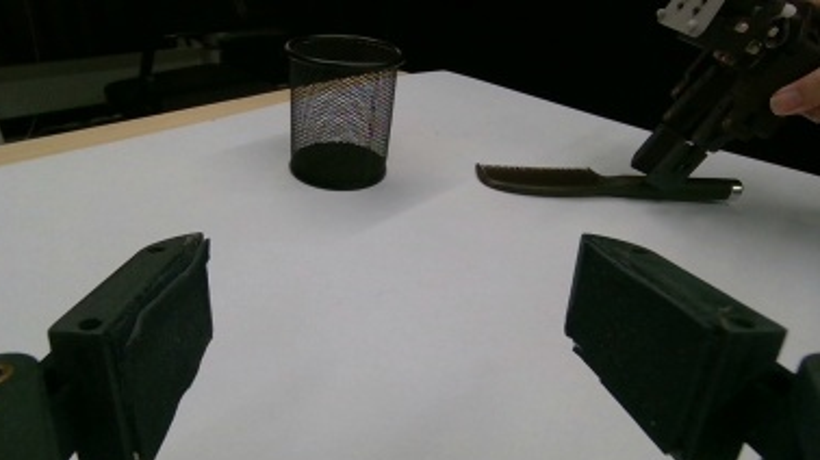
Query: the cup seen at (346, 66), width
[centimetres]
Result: ~7.5 centimetres.
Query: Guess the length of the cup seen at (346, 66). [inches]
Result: ~5.0 inches.
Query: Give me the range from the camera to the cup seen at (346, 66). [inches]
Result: ~12.5 inches.
